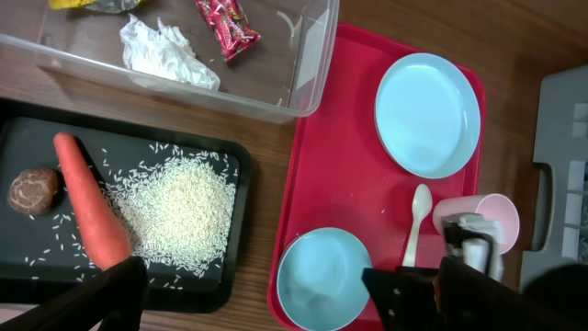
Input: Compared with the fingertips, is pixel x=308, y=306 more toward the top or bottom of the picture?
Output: bottom
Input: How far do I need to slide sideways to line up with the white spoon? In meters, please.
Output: right by 0.190 m
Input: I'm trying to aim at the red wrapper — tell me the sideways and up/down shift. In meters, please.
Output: left by 0.084 m and up by 0.079 m
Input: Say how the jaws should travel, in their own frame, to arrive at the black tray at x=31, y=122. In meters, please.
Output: left by 0.278 m, down by 0.023 m and forward by 0.229 m
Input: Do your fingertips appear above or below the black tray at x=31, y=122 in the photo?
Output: below
